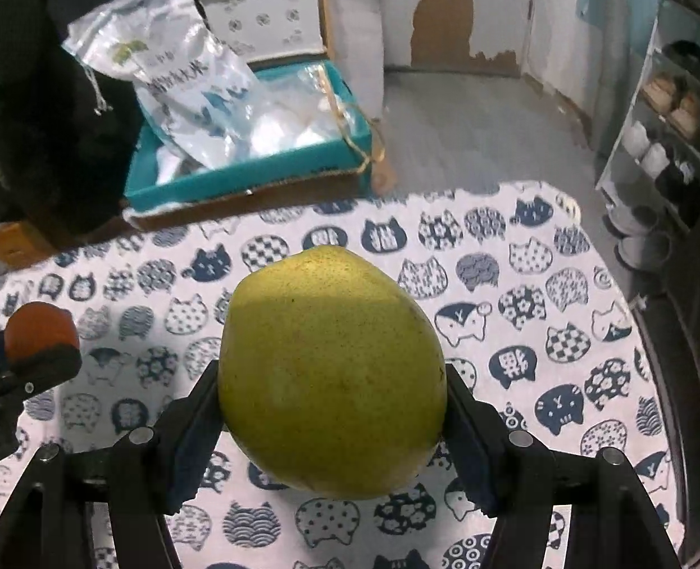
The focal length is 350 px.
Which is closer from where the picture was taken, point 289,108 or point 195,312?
point 195,312

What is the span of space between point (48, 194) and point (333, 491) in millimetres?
685

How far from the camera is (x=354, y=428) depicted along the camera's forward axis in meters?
0.077

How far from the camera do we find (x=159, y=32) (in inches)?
14.11

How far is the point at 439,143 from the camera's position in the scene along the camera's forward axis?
1023mm

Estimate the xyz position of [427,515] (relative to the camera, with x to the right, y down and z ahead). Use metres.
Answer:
(0.053, 0.151, 0.187)

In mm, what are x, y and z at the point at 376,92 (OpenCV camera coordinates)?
(92, -608, 984)

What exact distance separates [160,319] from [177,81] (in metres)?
0.354

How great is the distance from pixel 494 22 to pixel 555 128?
1.911 feet

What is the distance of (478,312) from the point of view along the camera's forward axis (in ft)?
0.872

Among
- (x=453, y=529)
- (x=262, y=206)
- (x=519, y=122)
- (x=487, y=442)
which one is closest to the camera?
(x=487, y=442)

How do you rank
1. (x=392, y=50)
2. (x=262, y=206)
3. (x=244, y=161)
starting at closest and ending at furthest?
(x=244, y=161), (x=262, y=206), (x=392, y=50)

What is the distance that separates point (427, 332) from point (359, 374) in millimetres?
24

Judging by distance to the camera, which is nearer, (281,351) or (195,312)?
(281,351)

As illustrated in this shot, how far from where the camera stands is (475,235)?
295mm

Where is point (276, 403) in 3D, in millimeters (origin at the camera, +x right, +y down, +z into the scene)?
(-17, 29, 78)

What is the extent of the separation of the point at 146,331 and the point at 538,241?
0.360m

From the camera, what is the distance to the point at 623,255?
2.296 feet

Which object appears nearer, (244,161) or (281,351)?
(281,351)

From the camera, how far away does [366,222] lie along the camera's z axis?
0.972 ft

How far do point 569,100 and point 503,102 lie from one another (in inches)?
13.83

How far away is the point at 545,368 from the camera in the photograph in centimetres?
22.8

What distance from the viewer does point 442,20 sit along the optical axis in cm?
113.6
